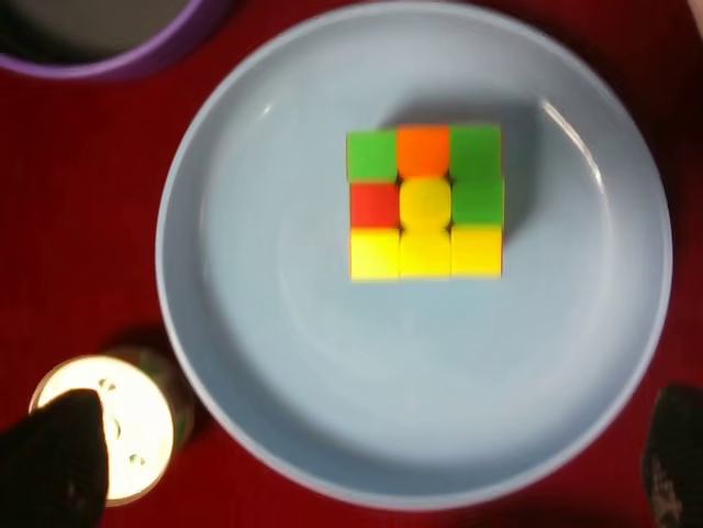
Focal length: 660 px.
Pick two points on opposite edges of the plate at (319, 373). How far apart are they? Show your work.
Physical span ≈ 21.9 cm
Opposite edges: (156, 255), (671, 255)
Span in the image = 671 - 156 = 515 px
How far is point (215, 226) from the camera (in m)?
0.309
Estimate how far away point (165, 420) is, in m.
0.294
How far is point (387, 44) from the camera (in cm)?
28.8
